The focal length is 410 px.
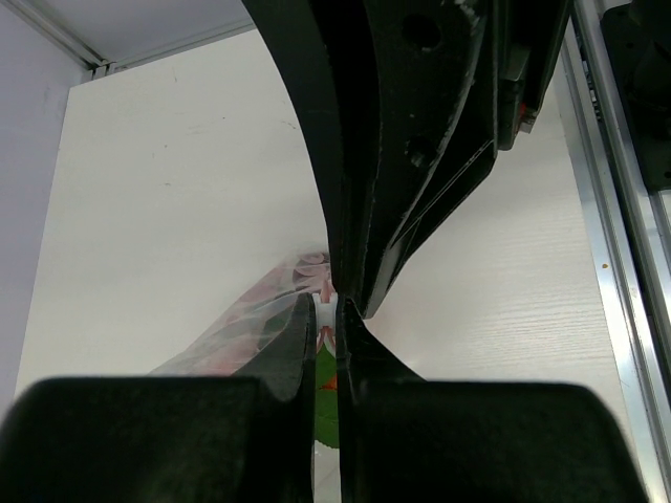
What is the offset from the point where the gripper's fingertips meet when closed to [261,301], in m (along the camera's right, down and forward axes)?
(-0.084, 0.033, 0.314)

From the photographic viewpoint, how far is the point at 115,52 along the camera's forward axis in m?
0.71

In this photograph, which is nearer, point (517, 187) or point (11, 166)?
point (517, 187)

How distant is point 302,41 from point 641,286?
39.0 centimetres

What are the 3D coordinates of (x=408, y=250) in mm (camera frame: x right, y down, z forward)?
(29, -2, 166)

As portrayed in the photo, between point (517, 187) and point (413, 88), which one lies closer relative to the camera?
point (413, 88)

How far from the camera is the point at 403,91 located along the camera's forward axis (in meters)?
0.09

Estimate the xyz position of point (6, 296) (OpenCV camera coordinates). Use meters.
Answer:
(-0.446, 0.055, 0.545)

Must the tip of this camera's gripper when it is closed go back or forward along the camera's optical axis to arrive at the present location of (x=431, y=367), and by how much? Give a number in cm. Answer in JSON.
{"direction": "forward", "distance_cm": 23.7}

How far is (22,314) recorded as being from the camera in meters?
0.56

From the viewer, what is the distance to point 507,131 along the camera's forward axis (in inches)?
5.27

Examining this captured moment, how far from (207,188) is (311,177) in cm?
14.7

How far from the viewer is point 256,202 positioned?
0.50m

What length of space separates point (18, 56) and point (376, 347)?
0.77 meters

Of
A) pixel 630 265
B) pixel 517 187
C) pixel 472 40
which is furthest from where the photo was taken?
pixel 517 187

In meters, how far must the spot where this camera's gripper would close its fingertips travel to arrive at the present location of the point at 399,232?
0.04

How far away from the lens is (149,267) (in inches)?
20.66

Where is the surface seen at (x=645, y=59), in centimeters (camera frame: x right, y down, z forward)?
(27.1, -17.3, 35.6)

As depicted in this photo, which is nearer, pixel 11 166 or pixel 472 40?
pixel 472 40

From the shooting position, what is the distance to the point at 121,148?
60.1cm

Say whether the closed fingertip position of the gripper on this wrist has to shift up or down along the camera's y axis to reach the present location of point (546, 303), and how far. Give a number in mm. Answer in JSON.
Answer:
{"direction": "down", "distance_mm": 25}

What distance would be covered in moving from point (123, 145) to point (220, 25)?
25.2 cm

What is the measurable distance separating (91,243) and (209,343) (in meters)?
0.25

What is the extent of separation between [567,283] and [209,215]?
407 millimetres

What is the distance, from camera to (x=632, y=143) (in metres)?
0.38

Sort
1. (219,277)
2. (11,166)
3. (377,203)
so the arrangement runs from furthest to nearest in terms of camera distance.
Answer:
(11,166)
(219,277)
(377,203)

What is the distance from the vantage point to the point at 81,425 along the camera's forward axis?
31 mm
